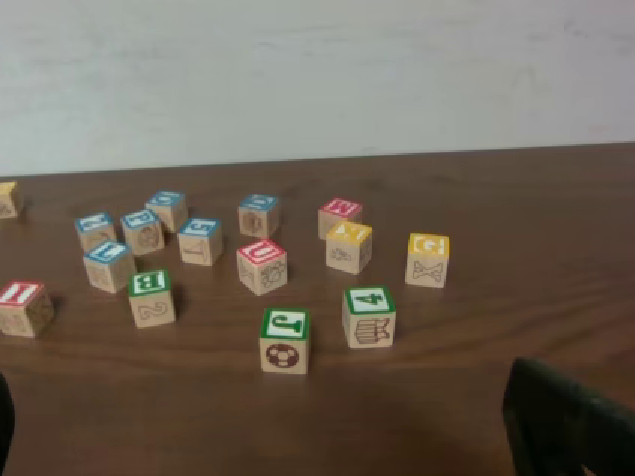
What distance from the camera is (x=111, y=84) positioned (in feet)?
1.822

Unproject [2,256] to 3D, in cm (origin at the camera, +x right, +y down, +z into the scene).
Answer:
(-30.8, 1.8, 43.6)

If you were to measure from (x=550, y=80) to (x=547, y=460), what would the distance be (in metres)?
0.611

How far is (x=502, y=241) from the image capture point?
0.464 m

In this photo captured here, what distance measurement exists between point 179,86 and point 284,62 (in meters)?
0.128

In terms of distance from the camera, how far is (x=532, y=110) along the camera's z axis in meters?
0.627

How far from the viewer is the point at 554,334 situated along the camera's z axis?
1.187 feet

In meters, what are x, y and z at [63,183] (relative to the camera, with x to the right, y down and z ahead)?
(-0.321, -0.068, 0.576)

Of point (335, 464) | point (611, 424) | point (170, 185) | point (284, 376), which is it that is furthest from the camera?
point (170, 185)

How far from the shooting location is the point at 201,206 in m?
0.522

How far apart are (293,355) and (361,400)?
4.9 centimetres

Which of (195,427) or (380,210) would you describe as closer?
(195,427)

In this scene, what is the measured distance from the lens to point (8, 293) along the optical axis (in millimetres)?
340

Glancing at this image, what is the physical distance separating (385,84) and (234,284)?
0.325 m

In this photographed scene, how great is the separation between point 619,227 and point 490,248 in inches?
5.02

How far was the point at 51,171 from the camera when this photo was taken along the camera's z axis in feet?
1.977

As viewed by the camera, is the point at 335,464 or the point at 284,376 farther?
the point at 284,376

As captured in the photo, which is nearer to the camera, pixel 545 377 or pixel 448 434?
pixel 545 377

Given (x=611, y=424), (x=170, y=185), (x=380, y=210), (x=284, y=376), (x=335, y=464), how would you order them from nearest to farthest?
(x=611, y=424), (x=335, y=464), (x=284, y=376), (x=380, y=210), (x=170, y=185)

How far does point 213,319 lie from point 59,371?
0.116 meters

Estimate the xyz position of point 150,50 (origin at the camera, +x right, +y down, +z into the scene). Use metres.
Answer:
(-0.194, -0.218, 0.541)

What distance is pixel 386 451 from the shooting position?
0.915ft

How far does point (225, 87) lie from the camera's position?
22.55 inches
